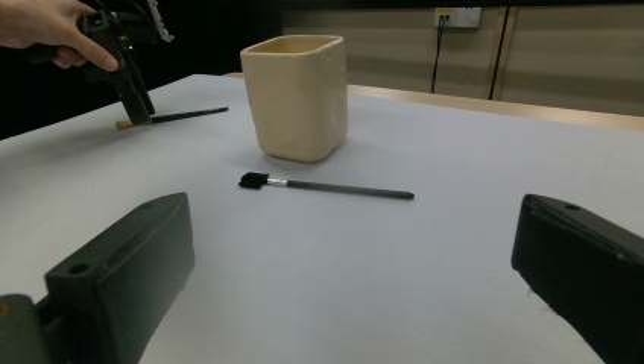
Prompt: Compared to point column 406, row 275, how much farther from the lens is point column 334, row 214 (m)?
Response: 0.057 meters

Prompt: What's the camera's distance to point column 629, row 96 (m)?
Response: 1.194 meters

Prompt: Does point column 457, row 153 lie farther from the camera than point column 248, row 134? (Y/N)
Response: N

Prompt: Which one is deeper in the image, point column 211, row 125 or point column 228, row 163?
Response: point column 211, row 125

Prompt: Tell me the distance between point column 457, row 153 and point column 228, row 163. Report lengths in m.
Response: 0.240 meters

